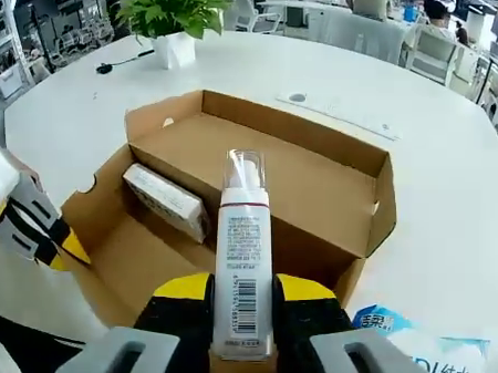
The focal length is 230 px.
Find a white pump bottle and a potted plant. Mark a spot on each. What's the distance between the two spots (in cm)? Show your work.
White pump bottle: pixel (240, 245), depth ≈ 10.4 cm
Potted plant: pixel (173, 7), depth ≈ 55.5 cm
Offset in the image plane ≈ 56.2 cm
Depth offset = 55.5 - 10.4 = 45.1 cm
Straight-line distance = √(offset in the image plane² + depth offset²) = √(56.2² + 45.1²) = 72.1 cm
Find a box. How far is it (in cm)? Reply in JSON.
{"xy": [304, 156], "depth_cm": 29.5}
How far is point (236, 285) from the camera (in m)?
0.095
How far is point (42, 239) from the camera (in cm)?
18.1
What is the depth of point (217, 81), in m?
0.616
